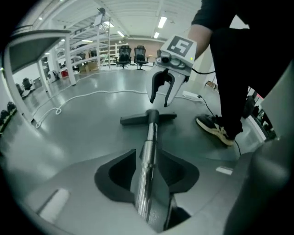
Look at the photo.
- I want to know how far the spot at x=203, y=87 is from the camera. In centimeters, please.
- 120.3cm or so.
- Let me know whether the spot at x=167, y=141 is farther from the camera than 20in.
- no
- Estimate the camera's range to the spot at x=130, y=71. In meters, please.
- Its depth is about 1.297m.
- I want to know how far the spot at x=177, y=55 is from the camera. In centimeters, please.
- 14.8cm or so.
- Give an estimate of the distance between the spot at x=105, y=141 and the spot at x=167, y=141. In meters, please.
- Roughly 0.264m in a straight line.
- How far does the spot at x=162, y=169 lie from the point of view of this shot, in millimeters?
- Maybe 80mm.
